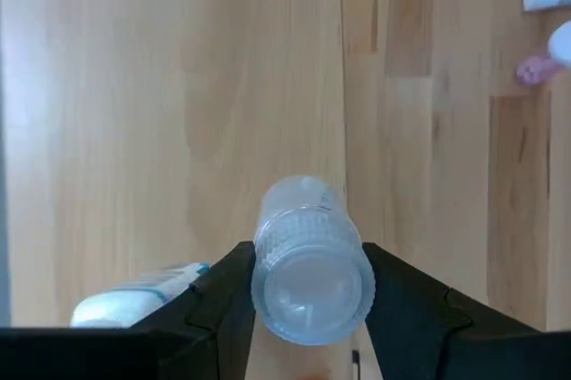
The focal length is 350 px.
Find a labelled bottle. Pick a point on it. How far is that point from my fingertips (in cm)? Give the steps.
Where the fingertips would meet: pixel (313, 260), depth ~ 11.0 cm
Labelled bottle: pixel (314, 283), depth ~ 8.8 cm
Forward = object depth - fingertip depth = 8.8 - 11.0 = -2.2 cm
Right of the fingertips ~ -0.2 cm
Down from the fingertips ~ 0.2 cm
Straight-line distance = sqrt(forward**2 + right**2 + down**2) = sqrt((-2.2)**2 + (-0.2)**2 + 0.2**2) = 2.2 cm
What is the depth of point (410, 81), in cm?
29.5
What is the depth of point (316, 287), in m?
0.089
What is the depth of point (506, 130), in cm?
27.9
